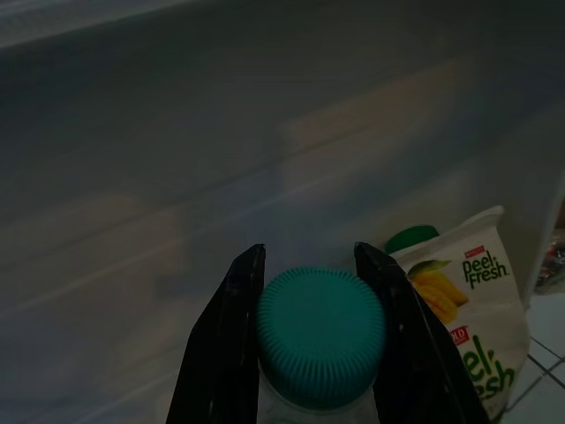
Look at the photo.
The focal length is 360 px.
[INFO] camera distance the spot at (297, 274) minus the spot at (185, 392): 2 centimeters.
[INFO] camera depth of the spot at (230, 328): 7 centimeters.
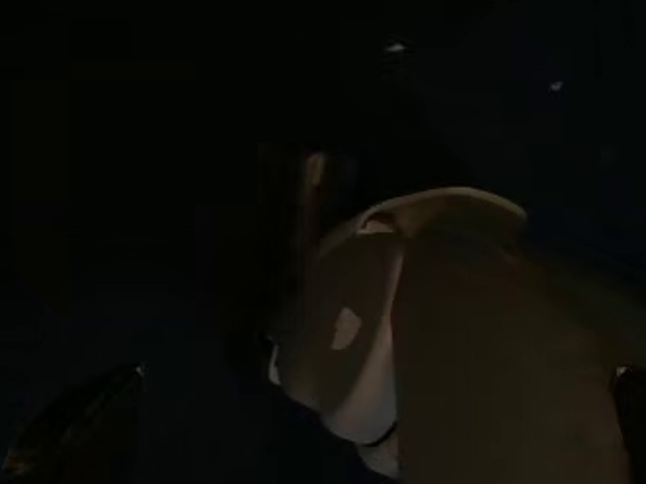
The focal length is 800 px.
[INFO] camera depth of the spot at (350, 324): 29 centimeters.
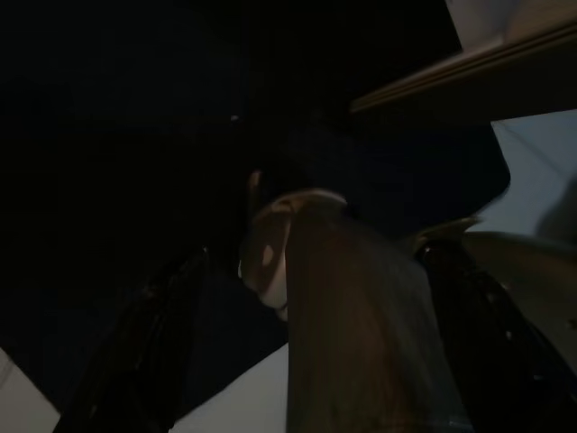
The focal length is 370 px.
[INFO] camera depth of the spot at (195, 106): 58 centimeters.
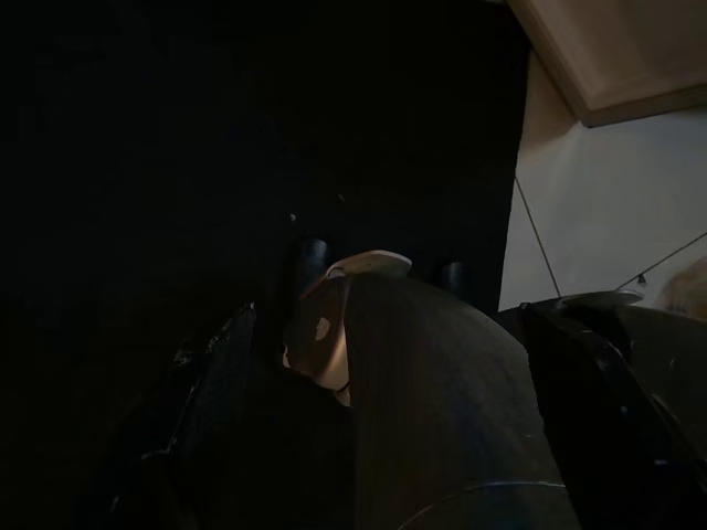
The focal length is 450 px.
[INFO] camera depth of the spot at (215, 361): 8 centimeters.
